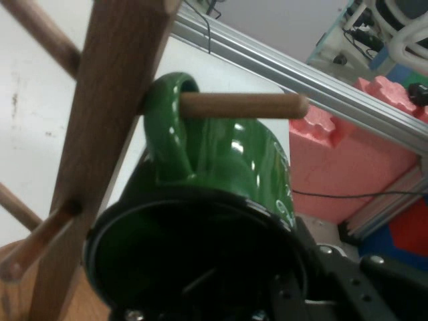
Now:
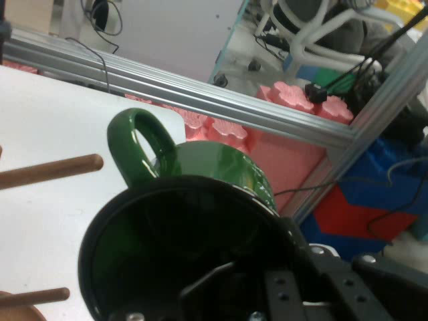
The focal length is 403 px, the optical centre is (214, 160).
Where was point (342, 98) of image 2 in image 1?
out of view
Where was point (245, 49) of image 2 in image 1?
[331, 41]
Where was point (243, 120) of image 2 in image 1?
[337, 110]
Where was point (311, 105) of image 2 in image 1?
[414, 107]
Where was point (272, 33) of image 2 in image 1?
[362, 29]
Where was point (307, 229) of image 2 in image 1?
[378, 240]
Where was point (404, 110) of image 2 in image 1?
out of view
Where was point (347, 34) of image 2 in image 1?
out of view
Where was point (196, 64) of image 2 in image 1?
[296, 45]
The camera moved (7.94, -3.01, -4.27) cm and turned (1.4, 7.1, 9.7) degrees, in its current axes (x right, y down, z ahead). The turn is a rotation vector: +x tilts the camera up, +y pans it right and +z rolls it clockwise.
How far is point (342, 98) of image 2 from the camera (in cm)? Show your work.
Match in image 1: out of view, so can't triangulate
Depth ≈ 136.2 cm
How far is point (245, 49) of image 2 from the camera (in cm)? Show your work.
Match in image 1: (331, 41)
Lens distortion: small
With the camera's turn undone = (331, 41) rotated by (-1.4, -7.1, -9.7) degrees = (258, 41)
Parallax in x = 258 − 245 = 13 px
Pixels from centre = 258 − 214 = 44 px
Depth = (focal length × move right − pixels from centre × move ahead) / parallax = (403 × 7.94 − 44 × (-4.27)) / 13 = (3199.82 − (-187.88)) / 13 = 3387.7 / 13 = 260.6 cm
